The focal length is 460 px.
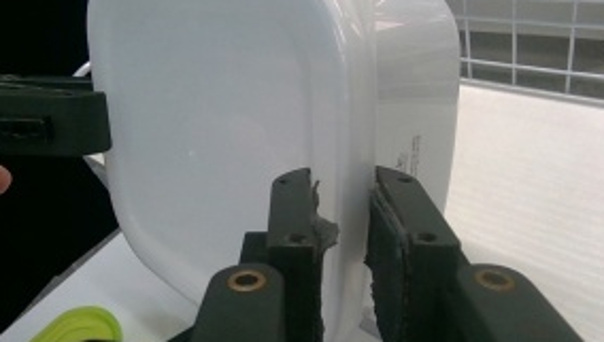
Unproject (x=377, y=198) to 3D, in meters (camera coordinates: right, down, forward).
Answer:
(0.016, 0.006, 0.096)

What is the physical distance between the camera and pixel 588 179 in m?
0.188

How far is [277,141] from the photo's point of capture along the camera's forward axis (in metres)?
0.127

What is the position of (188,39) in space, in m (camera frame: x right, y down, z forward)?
(-0.037, -0.043, 0.150)

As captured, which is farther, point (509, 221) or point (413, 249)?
point (509, 221)

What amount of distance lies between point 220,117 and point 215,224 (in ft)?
0.133

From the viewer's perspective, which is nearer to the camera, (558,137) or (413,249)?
(413,249)

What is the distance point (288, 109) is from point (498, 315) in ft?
0.244

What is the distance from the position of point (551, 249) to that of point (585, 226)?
0.68 inches

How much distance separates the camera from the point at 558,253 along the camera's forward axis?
16.7 cm

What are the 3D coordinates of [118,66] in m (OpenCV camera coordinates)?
(-0.072, -0.041, 0.182)

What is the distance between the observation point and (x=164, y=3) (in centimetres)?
15.2

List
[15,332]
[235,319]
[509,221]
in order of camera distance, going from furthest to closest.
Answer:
1. [15,332]
2. [509,221]
3. [235,319]

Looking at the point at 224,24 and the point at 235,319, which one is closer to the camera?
the point at 235,319

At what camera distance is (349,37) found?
0.317 ft

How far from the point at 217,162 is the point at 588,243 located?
5.39 inches

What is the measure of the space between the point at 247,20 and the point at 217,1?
0.046 feet

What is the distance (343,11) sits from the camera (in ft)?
0.317

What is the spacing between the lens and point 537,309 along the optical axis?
0.061 meters

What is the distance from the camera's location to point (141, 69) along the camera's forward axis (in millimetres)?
173

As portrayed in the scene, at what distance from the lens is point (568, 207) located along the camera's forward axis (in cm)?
18.1

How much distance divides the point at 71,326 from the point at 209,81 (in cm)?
35.2

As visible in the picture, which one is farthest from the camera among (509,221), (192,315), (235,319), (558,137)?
(192,315)
